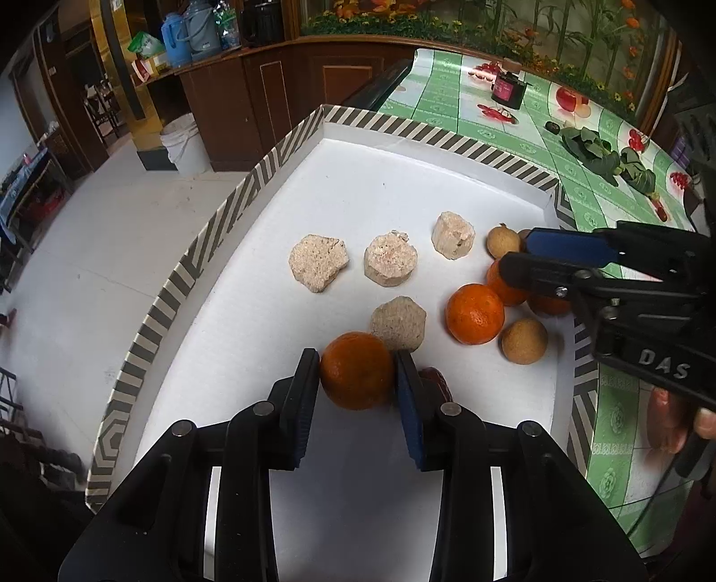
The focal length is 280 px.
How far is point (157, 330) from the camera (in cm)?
11.1
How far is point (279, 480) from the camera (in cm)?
10.6
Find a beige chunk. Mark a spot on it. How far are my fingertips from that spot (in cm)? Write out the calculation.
Where the fingertips would meet: at (354, 364), depth ≈ 13.1 cm
Beige chunk: at (398, 323), depth ≈ 13.1 cm
Ahead = object depth − fingertip depth = 13.1 − 13.1 = 0.0 cm
Right of the fingertips ≈ 2.1 cm
Down from the fingertips ≈ -2.0 cm
Straight-line distance = √(ahead² + right² + down²) = √(0.0² + 2.1² + (-2.0)²) = 2.9 cm
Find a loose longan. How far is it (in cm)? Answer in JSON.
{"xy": [524, 340], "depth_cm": 12.5}
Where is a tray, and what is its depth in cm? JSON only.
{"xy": [358, 188], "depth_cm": 19.9}
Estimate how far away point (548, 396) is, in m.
0.127
